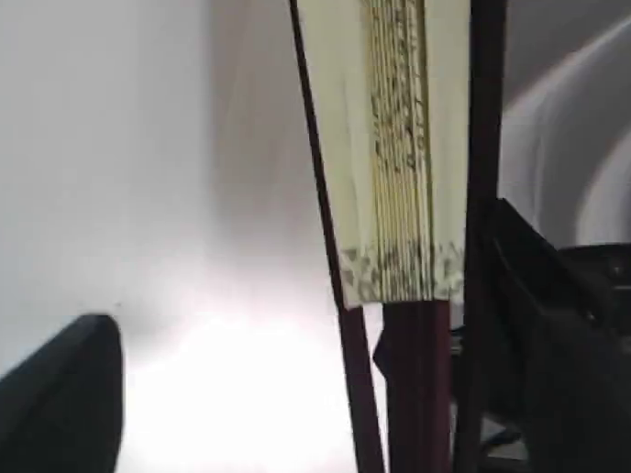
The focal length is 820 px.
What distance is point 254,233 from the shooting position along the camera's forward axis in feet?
1.223

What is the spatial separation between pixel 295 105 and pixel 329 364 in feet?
0.570

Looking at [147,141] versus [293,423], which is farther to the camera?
[293,423]

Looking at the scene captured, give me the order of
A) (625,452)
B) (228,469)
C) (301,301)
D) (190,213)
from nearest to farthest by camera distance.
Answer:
(625,452)
(190,213)
(228,469)
(301,301)

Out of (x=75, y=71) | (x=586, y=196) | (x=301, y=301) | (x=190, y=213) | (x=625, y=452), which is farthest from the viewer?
(x=586, y=196)

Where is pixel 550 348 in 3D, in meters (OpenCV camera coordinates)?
(0.031, 0.015, 0.110)

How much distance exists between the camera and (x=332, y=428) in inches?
20.84

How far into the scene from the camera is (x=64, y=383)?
0.096 metres

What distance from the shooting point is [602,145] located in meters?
1.526

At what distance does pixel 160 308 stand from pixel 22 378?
0.193 metres

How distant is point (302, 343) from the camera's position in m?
0.458

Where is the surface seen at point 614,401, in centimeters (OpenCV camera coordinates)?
(3.3, 1.8, 9.3)

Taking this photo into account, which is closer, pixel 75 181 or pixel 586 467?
pixel 586 467

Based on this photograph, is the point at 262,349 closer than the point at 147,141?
No

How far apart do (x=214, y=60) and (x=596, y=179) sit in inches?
58.03

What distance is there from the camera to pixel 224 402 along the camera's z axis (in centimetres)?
35.3

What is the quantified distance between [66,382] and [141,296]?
17.9 cm

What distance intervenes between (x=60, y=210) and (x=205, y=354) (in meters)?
0.119

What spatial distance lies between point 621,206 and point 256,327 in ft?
5.055

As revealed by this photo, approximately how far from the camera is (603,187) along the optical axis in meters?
1.693

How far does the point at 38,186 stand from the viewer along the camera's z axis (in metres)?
0.215

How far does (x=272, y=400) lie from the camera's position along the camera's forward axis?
0.416 meters

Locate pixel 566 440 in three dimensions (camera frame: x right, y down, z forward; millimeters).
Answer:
(31, 25, 106)
